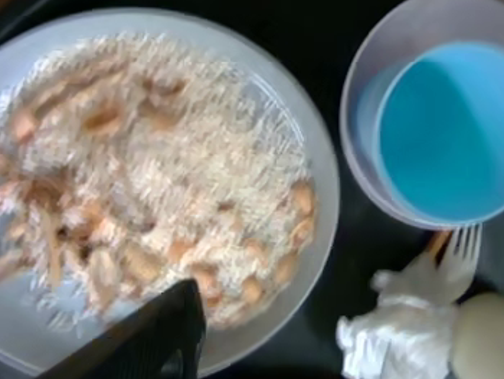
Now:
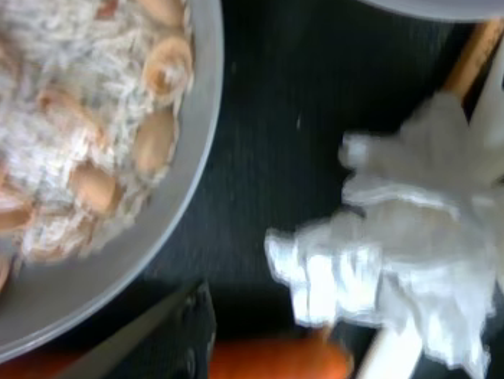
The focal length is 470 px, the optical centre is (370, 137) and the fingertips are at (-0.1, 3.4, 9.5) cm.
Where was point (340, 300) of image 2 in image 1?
[363, 367]
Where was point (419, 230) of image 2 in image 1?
[414, 318]
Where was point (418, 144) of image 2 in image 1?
[412, 278]
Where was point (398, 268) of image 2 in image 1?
[403, 337]
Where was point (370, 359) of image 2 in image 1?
out of view
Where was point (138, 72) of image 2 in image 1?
[286, 234]
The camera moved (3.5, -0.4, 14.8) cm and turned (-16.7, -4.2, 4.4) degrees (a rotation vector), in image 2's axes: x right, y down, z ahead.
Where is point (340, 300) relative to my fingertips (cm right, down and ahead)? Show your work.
In image 1: (363, 367)
Lens distortion: small
Corrected for the turn = (363, 367) rotated by (16.7, 4.2, -4.4) degrees = (408, 214)
Disparity in y = 214 - 300 = -86 px
Pixels from centre = 214 - 137 = 77 px
Depth = (focal length * move down - pixels from centre * move ahead) / disparity = (470 * (-0.4) - 77 * 14.8) / (-86) = (-188 - 1139.6) / (-86) = -1327.6 / (-86) = 15.4 cm
Right of the camera = (x - centre x) * depth / focal length = (340 - 370) * 15.4 / 470 = -1.0 cm
Down from the camera = (y - centre y) * depth / focal length = (300 - 137) * 15.4 / 470 = 5.3 cm
Offset = (right, down, depth) - fingertips = (-1.0, 5.3, 15.4) - (-0.1, 3.4, 9.5) = (-0.9, 1.9, 5.9) cm
Between the fingers? no
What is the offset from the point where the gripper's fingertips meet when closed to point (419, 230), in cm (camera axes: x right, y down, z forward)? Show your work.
In image 1: (414, 318)
Lens distortion: small
Corrected for the turn = (414, 318) rotated by (16.7, 4.2, -4.4) degrees = (453, 169)
Disparity in y = 169 - 230 = -61 px
Pixels from centre = 169 - 137 = 32 px
Depth = (focal length * move down - pixels from centre * move ahead) / disparity = (470 * (-0.4) - 32 * 14.8) / (-61) = (-188 - 473.6) / (-61) = -661.6 / (-61) = 10.8 cm
Right of the camera = (x - centre x) * depth / focal length = (419 - 370) * 10.8 / 470 = 1.1 cm
Down from the camera = (y - centre y) * depth / focal length = (230 - 137) * 10.8 / 470 = 2.1 cm
Offset = (right, down, depth) - fingertips = (1.1, 2.1, 10.8) - (-0.1, 3.4, 9.5) = (1.2, -1.3, 1.3) cm
Between the fingers? no
